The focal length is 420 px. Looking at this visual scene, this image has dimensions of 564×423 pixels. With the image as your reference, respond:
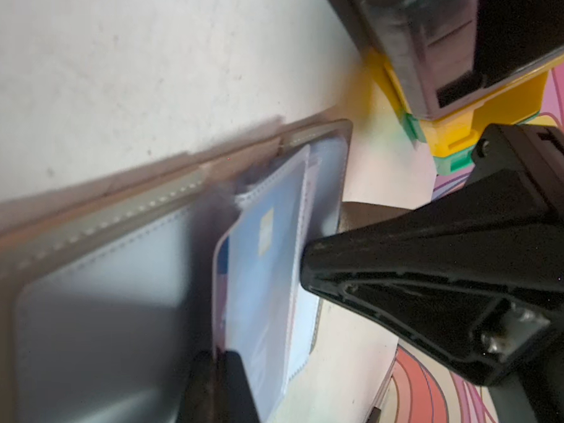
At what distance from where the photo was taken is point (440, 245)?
0.150 meters

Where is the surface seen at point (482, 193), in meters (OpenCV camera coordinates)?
(0.067, -0.007, 0.158)

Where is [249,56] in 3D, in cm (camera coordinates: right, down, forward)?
(-0.8, -3.4, 9.4)

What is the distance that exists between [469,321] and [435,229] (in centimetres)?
3.7

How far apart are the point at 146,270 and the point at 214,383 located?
2.5 centimetres

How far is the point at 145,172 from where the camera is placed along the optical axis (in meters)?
0.074

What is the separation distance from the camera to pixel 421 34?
0.112 meters

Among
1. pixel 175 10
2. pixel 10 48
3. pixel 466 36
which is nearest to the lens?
pixel 10 48

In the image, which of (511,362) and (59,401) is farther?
(511,362)

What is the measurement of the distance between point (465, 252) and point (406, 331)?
4.3 cm

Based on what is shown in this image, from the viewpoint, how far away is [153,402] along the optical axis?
93 mm

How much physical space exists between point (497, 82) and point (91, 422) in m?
0.190

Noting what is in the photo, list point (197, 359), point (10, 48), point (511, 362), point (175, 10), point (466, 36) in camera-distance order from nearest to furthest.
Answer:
point (10, 48) → point (175, 10) → point (197, 359) → point (466, 36) → point (511, 362)

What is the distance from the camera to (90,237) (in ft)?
0.210

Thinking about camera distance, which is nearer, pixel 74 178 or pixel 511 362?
pixel 74 178

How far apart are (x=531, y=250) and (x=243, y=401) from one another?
105 mm

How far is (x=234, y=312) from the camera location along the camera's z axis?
11.1 centimetres

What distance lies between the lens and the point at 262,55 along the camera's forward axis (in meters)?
0.100

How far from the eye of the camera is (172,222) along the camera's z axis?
0.082 metres

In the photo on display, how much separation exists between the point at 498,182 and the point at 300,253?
73 mm

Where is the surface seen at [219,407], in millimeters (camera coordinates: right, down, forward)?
(-12, 32, 80)

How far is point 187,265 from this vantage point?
91mm

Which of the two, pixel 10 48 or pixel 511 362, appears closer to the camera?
pixel 10 48
